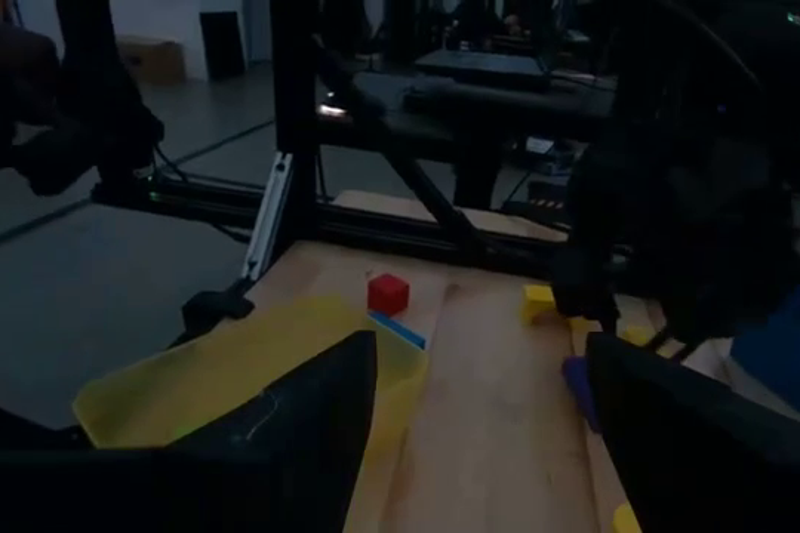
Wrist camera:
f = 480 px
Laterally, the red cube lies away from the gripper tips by 63 millimeters left.
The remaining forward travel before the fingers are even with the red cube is 341 millimeters.
